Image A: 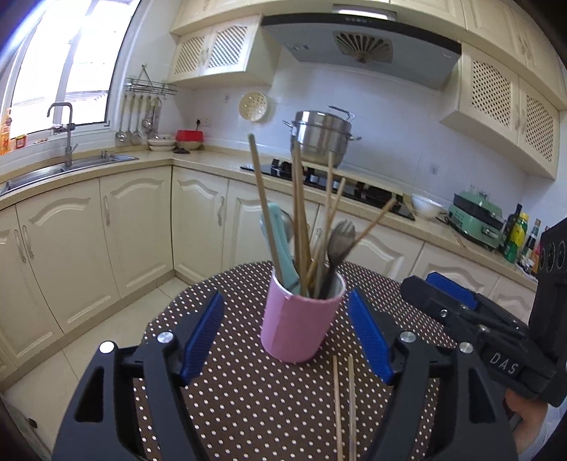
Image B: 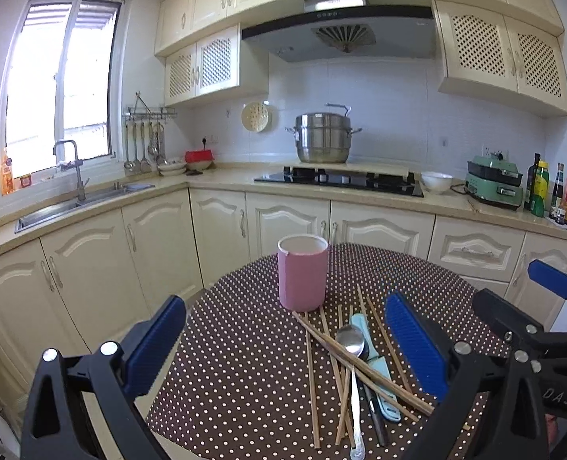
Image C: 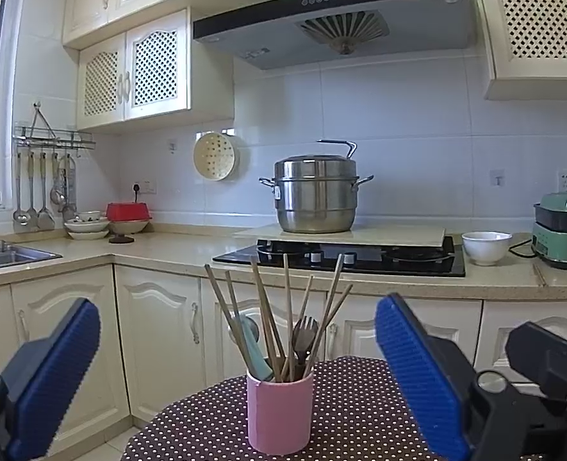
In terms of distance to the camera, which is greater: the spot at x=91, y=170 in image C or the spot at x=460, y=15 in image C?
The spot at x=91, y=170 in image C.

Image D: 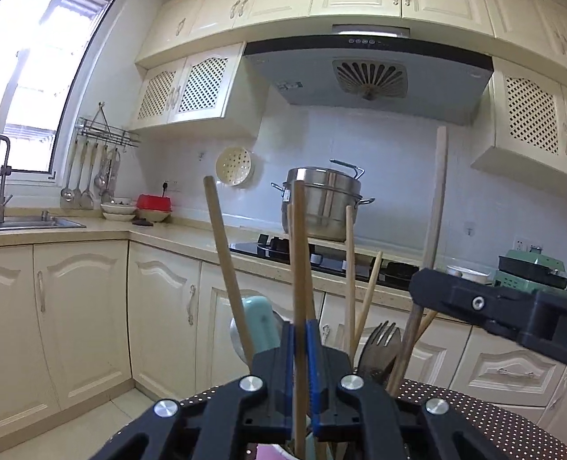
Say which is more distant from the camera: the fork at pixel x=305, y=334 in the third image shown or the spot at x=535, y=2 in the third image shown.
The spot at x=535, y=2 in the third image shown.

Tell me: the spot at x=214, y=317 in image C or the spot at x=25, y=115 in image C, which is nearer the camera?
The spot at x=214, y=317 in image C.

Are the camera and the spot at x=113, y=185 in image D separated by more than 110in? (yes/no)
No.

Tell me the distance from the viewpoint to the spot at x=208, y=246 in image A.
42.5in.

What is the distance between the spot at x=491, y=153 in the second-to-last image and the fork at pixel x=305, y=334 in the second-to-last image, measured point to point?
45.8in.

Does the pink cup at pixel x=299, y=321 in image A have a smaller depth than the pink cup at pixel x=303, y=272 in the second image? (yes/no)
Yes.

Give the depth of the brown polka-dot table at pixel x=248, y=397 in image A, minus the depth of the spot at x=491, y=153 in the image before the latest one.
-42.8in.

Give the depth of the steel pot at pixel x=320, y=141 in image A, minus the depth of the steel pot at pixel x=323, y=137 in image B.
-8.7in.

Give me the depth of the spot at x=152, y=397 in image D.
39.1in.

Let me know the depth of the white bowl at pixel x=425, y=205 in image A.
30.6in.

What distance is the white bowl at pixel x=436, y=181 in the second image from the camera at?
33.7in.

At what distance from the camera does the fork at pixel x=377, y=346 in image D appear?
6.0in.

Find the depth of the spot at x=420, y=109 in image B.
42.6in.

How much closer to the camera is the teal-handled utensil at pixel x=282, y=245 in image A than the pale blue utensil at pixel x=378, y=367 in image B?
1.5in.

